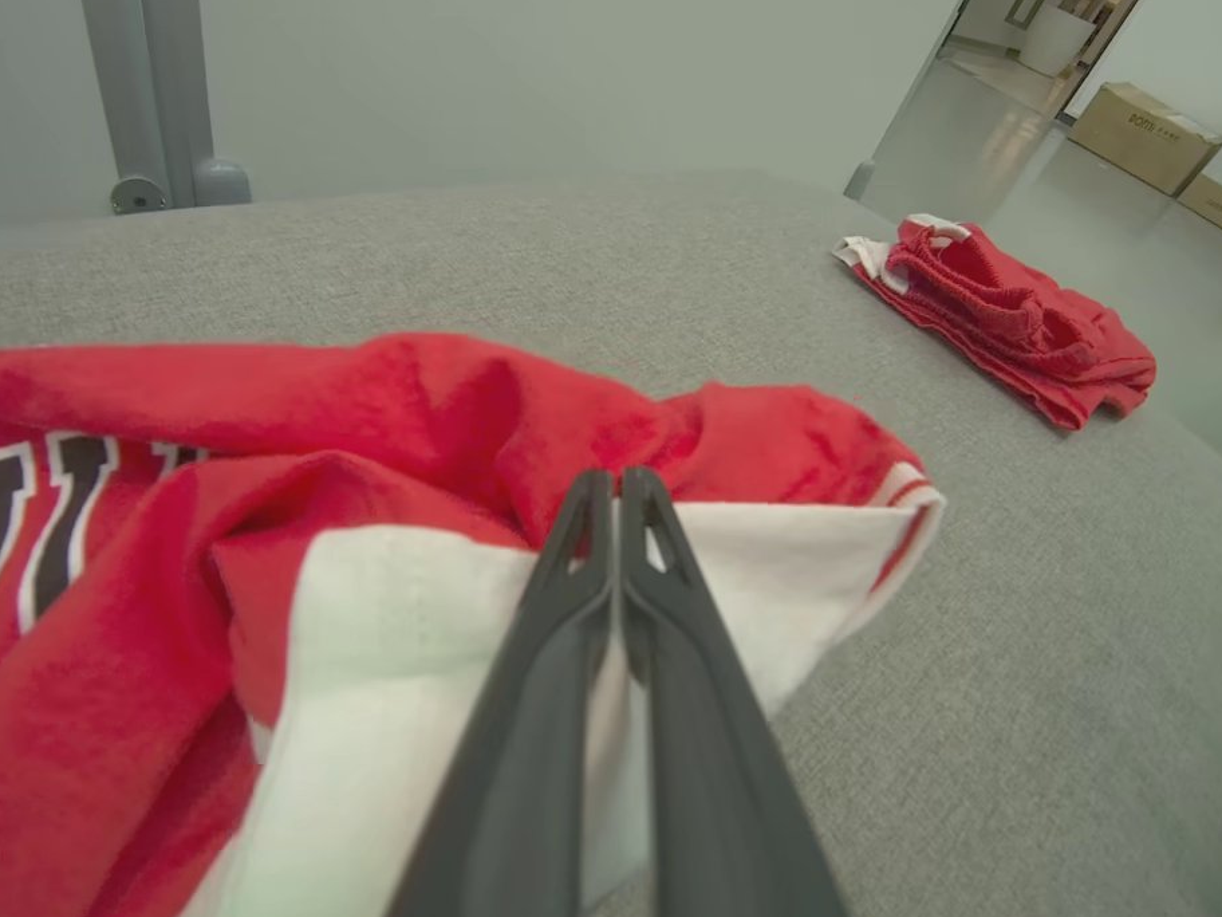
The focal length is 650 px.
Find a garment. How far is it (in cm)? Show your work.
Pixel: (1028, 329)
Edges: (898, 234), (1137, 406)
Span in the image = √((1137 - 898)² + (406 - 234)²) = 294 px
Physical span ≈ 16.3 cm
Depth = focal length · physical span / span in the image = 650 · 16.3 / 294 = 36.0 cm
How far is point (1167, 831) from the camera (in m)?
0.183
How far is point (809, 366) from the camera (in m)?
0.299
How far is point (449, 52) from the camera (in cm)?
53.5
